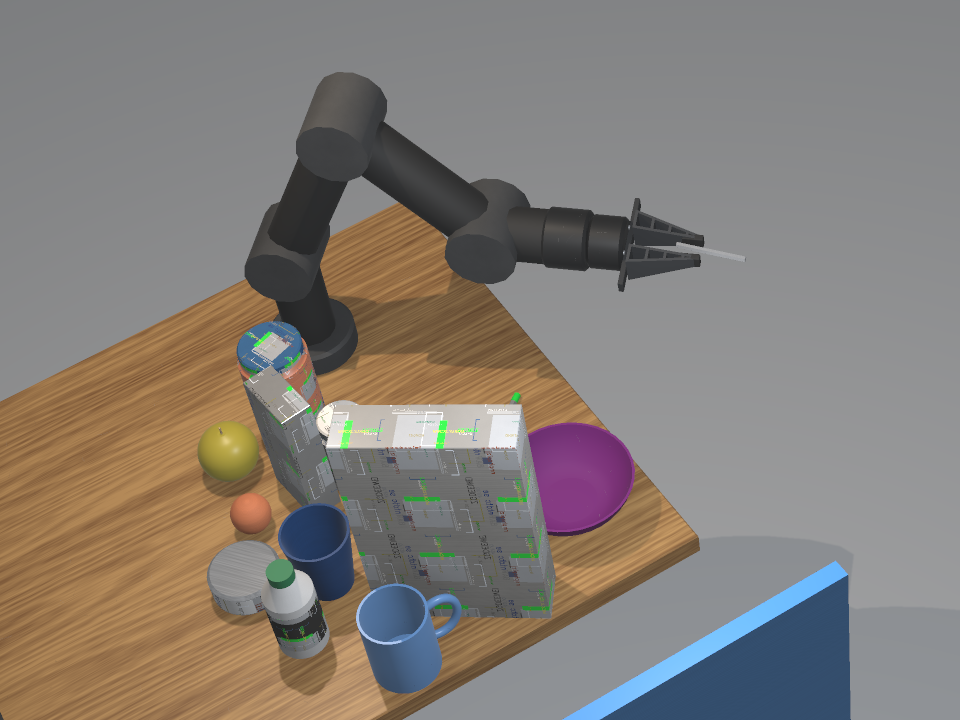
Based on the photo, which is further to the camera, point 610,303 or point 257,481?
point 610,303

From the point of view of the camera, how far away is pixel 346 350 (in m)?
2.55

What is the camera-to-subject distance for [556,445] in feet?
7.84

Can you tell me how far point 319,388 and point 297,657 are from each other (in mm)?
344

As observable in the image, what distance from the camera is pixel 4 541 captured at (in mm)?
2449

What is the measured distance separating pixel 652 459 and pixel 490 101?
1001 mm

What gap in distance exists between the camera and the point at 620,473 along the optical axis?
2.35 metres

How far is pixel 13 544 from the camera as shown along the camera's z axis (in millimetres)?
2444

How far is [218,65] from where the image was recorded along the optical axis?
4388 millimetres

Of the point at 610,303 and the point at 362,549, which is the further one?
the point at 610,303

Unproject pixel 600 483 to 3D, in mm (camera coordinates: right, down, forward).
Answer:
(139, 142, 2372)

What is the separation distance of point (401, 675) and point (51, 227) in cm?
216.0

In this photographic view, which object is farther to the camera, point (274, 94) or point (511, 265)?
point (274, 94)

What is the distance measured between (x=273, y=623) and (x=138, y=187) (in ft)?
6.84

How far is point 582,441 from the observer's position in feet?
7.83

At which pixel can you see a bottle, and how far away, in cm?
(294,610), 221.1 cm

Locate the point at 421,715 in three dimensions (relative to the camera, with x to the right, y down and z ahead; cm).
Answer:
(-9.2, 56.0, 324.9)

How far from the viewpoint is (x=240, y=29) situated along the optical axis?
4458 mm
